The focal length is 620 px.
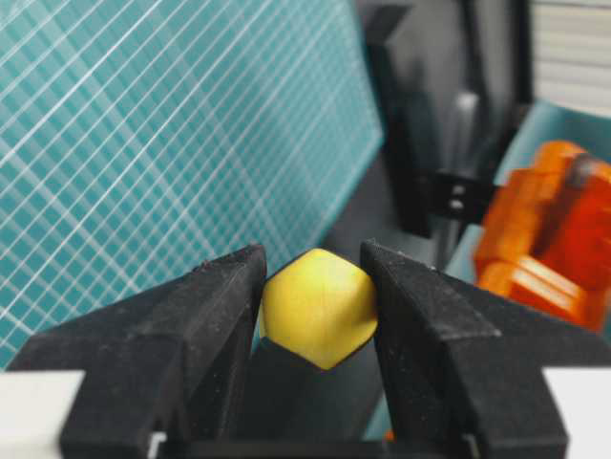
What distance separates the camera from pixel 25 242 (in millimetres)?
261

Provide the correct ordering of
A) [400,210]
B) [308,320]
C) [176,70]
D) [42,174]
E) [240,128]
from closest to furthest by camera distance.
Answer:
[308,320] → [42,174] → [176,70] → [240,128] → [400,210]

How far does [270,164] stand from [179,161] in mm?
86

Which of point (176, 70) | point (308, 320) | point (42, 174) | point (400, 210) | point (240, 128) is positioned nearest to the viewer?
point (308, 320)

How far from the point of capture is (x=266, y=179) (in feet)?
1.317

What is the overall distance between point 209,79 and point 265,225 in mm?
113

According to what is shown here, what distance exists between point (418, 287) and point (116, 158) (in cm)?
21.8

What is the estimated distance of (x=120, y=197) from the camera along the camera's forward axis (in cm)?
29.9

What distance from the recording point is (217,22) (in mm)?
327

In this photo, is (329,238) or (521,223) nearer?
(521,223)

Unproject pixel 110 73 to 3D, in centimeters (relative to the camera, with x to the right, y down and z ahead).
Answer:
(-8.6, -7.4, 27.7)

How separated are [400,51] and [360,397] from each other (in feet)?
1.151

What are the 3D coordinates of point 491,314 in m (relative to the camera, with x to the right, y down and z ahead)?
(0.028, 0.011, 0.092)

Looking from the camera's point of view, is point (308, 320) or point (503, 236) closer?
point (308, 320)

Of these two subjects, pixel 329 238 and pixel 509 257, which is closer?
pixel 509 257

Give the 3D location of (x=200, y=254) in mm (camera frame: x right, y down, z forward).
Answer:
(-59, 9, 361)

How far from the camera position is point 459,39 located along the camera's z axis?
0.627 m

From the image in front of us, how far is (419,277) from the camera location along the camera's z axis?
0.375ft

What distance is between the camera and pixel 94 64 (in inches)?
10.58

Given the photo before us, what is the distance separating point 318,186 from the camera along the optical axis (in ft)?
1.513

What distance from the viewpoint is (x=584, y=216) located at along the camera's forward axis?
0.399m

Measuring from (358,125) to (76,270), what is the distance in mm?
274

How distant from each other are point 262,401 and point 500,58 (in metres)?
0.519
